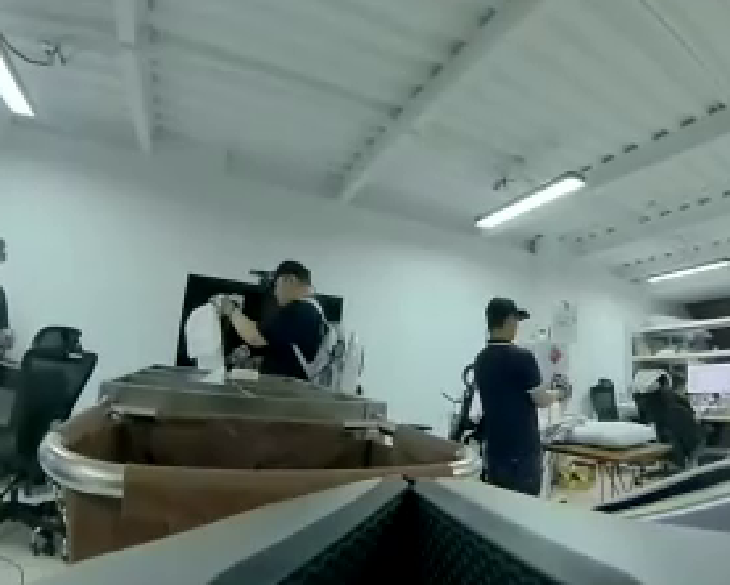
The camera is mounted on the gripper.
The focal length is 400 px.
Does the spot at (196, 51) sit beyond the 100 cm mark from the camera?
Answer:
yes
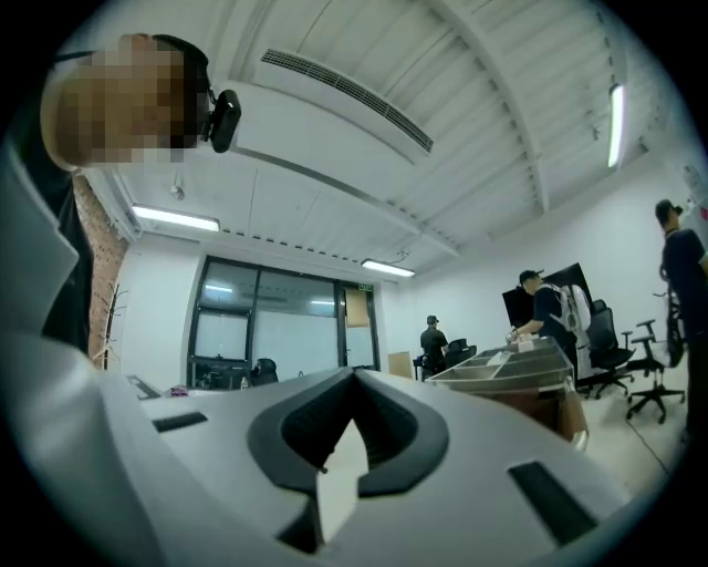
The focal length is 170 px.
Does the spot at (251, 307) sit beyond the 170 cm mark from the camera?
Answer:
yes
